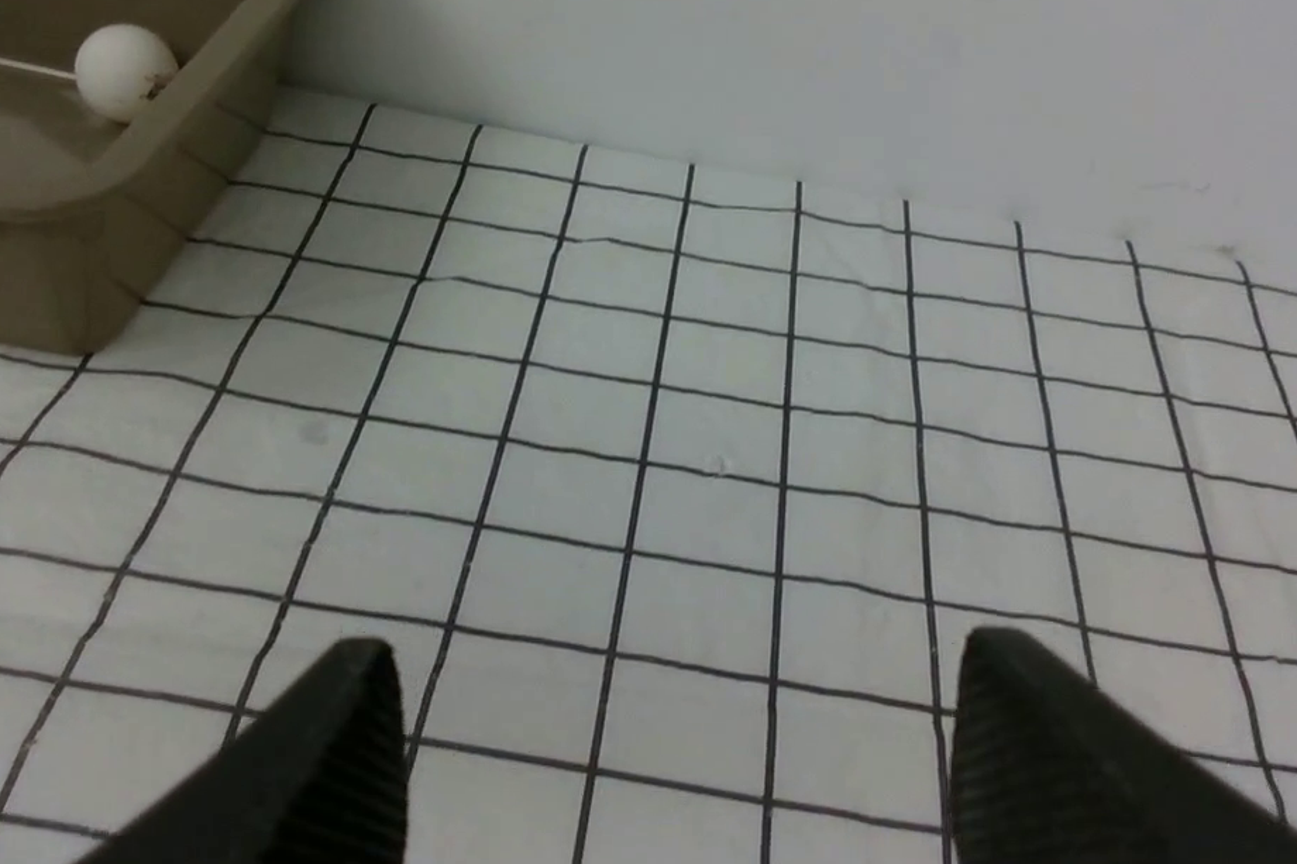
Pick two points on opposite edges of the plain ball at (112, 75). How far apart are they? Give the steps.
Physical size ≈ 4.1 cm
Edge pixels: (86, 102), (155, 33)
Size in the image = sqrt((155 - 86)^2 + (102 - 33)^2) = 98 px
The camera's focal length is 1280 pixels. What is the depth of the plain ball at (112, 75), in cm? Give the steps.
Distance = focal length * physical size / size in the image = 1280 * 4.1 / 98 = 53.6 cm
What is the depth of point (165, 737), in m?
0.343
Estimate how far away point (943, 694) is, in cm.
38.1
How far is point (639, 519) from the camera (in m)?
0.417
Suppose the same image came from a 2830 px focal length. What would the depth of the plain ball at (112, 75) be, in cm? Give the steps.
Distance = focal length * physical size / size in the image = 2830 * 4.1 / 98 = 118.4 cm
